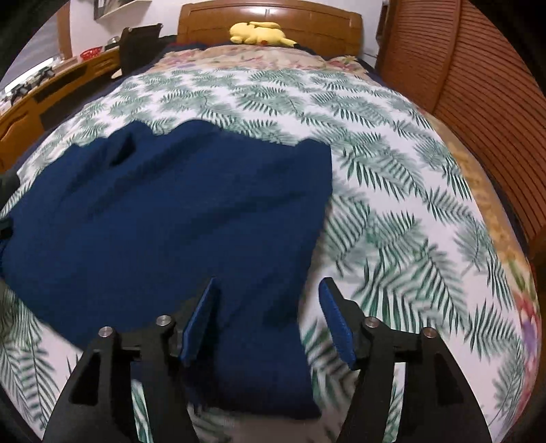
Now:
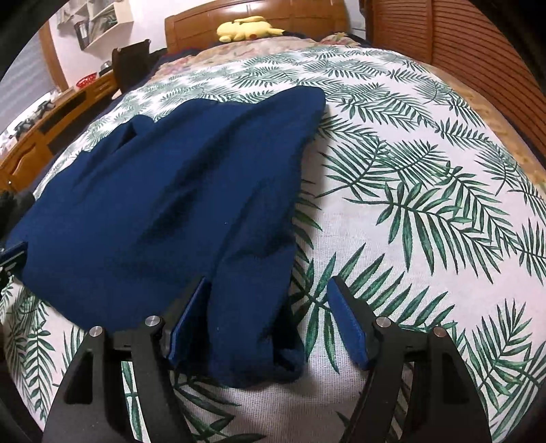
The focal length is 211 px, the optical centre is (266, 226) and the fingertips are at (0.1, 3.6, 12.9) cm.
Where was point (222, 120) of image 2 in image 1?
[225, 161]
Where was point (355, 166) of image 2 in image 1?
[343, 239]
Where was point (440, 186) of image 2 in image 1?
[413, 265]
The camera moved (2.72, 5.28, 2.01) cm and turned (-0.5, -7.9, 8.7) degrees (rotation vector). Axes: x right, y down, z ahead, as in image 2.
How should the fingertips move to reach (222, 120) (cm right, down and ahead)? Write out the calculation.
Same point in image 1: (225, 161)
Lens distortion: too large to triangulate
Estimated depth ≈ 23.0 cm
Right of the camera ≈ -5.4 cm
Down from the camera ≈ -13.0 cm
Offset = (right, down, depth) - fingertips = (-5.4, -13.0, 23.0) - (0.1, 3.6, 12.9) = (-5.5, -16.6, 10.1) cm
Between the fingers? no
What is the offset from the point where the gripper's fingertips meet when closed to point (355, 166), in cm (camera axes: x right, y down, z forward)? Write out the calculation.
Same point in image 1: (343, 239)
Lens distortion: too large to triangulate
Estimated depth ≈ 17.5 cm
Right of the camera ≈ 8.1 cm
Down from the camera ≈ -5.5 cm
Offset = (right, down, depth) - fingertips = (8.1, -5.5, 17.5) - (0.1, 3.6, 12.9) = (8.0, -9.1, 4.6) cm
Between the fingers? no
